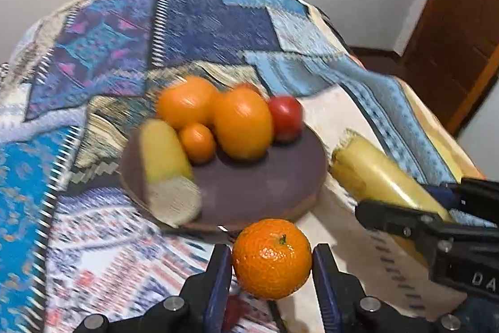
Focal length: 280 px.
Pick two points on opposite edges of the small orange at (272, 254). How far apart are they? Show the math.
Real span ≈ 3.6 cm
Opposite edges: (272, 218), (272, 299)
Span in the image = 299 − 218 = 81 px
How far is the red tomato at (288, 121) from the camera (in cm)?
28.0
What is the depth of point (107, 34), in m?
0.349
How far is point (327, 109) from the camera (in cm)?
31.6
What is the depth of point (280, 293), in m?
0.110
